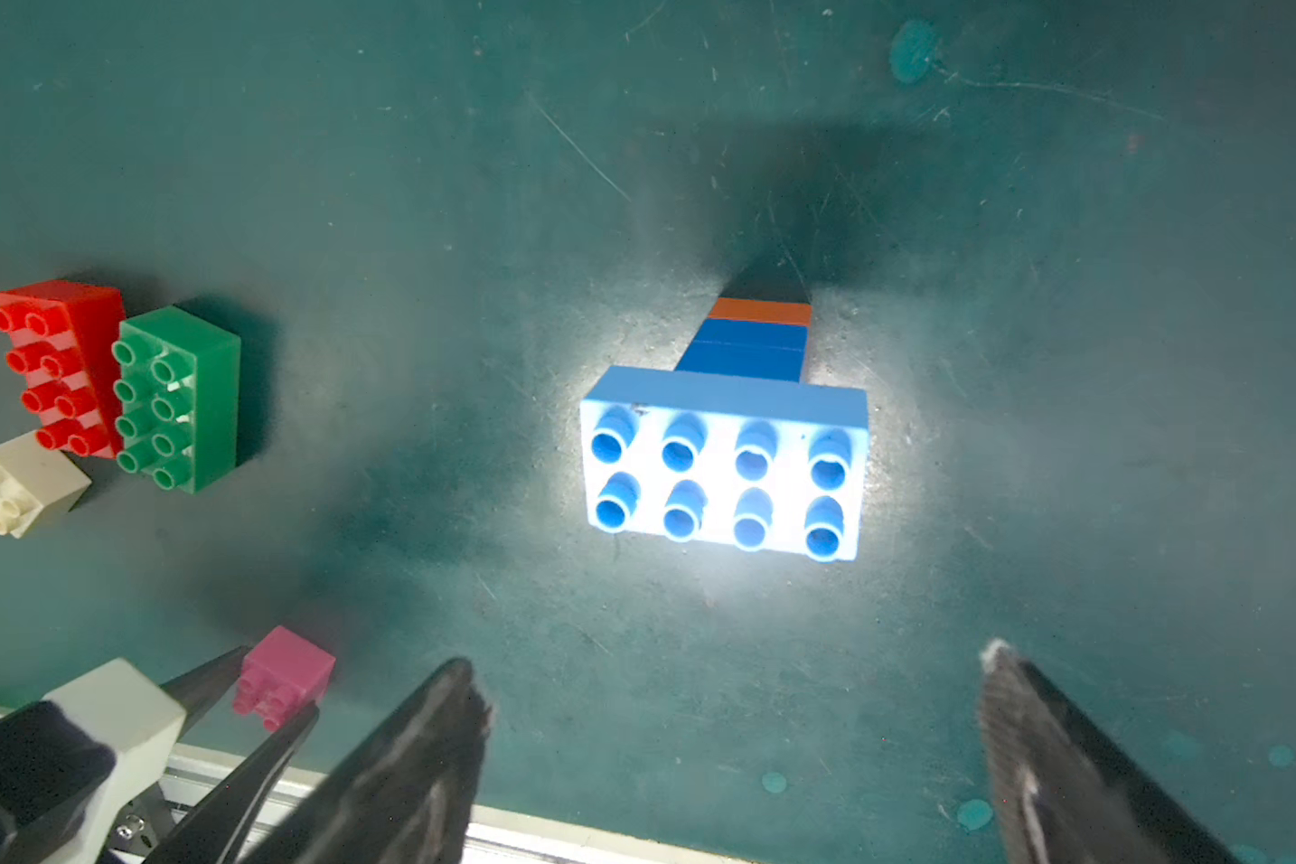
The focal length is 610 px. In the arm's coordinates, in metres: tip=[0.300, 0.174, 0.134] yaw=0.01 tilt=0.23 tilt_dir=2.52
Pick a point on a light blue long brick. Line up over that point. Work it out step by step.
Light blue long brick: at (724, 465)
Spot straight below the gripper: (747, 538)
Offset right in the image ≈ -0.006 m
Offset up in the image ≈ 0.016 m
Image right, in the arm's axes = (cos(yaw), sin(yaw)) = (cos(0.01), sin(0.01)) = (1.000, 0.010)
Image up, in the arm's axes = (-sin(yaw), cos(yaw)) = (-0.010, 1.000)
Move = offset right × image right + offset up × image up = -0.006 × (1.000, 0.010) + 0.016 × (-0.010, 1.000) = (-0.006, 0.016) m
Goal = tip + move = (0.300, 0.174) + (-0.006, 0.016) = (0.294, 0.190) m
Distance to move = √((-0.006)² + 0.016²) = 0.017 m
Lined up to begin with (within 0.02 m)? 0.017 < 0.02, so yes
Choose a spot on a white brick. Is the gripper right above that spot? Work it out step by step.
White brick: at (23, 484)
Spot straight below the gripper: (747, 538)
Offset right in the image ≈ -0.343 m
Offset up in the image ≈ -0.063 m (measured parallel to the ground, though from here the point appears above the landing spot)
Image right, in the arm's axes = (cos(yaw), sin(yaw)) = (cos(0.01), sin(0.01)) = (1.000, 0.010)
Image up, in the arm's axes = (-sin(yaw), cos(yaw)) = (-0.010, 1.000)
Move = offset right × image right + offset up × image up = -0.343 × (1.000, 0.010) + (-0.063) × (-0.010, 1.000) = (-0.342, -0.066) m
Goal = tip + move = (0.300, 0.174) + (-0.342, -0.066) = (-0.042, 0.108) m
Distance to move = √((-0.342)² + (-0.066)²) = 0.348 m
Lined up (within 0.02 m)? 0.348 ≥ 0.02, so no
